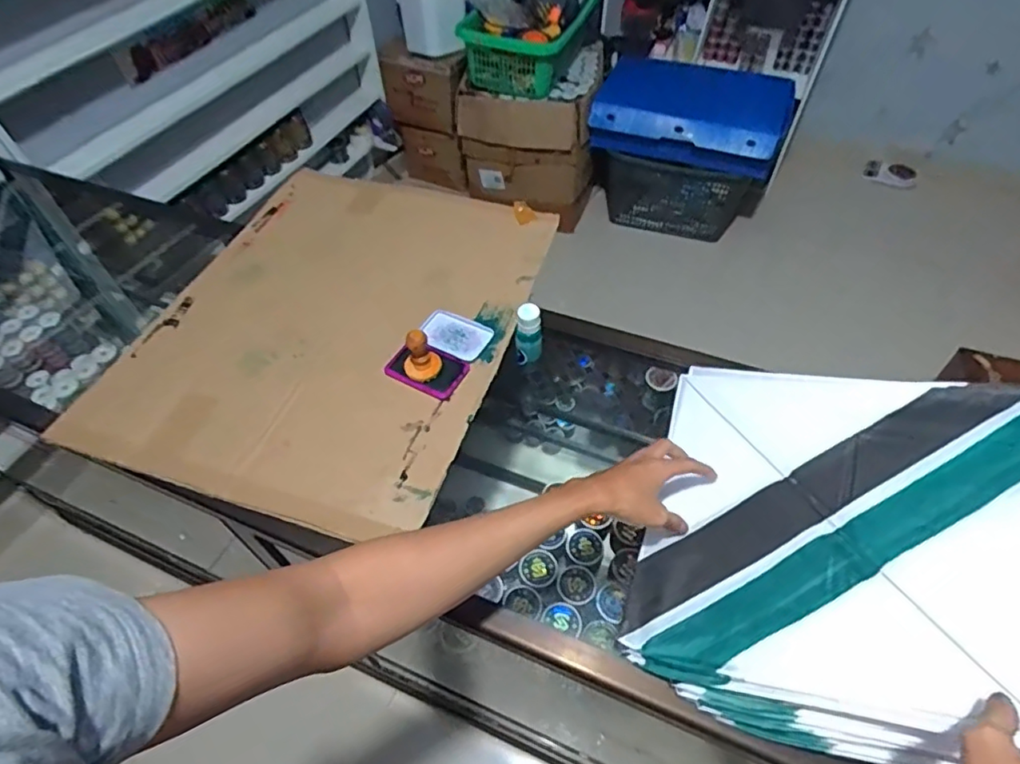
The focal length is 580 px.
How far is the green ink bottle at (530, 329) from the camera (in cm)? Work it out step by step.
Edges: (528, 302), (528, 363)
Real span ≈ 7.8 cm
Span in pixels = 363 − 302 = 61 px
Depth = focal length × real span / span in pixels = 580 × 7.8 / 61 = 74.2 cm
